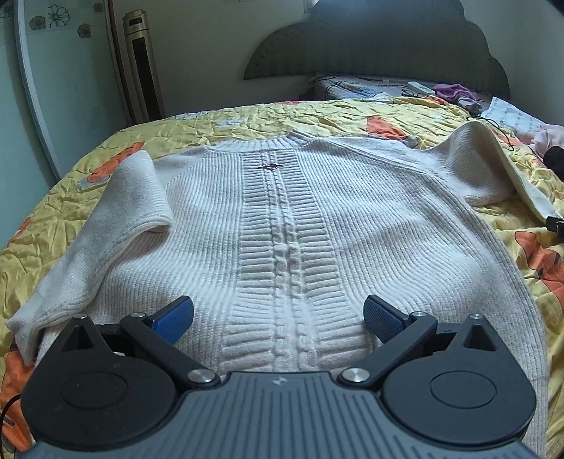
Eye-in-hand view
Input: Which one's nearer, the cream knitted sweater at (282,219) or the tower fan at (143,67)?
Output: I'd say the cream knitted sweater.
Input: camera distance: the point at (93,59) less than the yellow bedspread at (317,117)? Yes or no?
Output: No
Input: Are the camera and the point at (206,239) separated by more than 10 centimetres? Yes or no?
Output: Yes
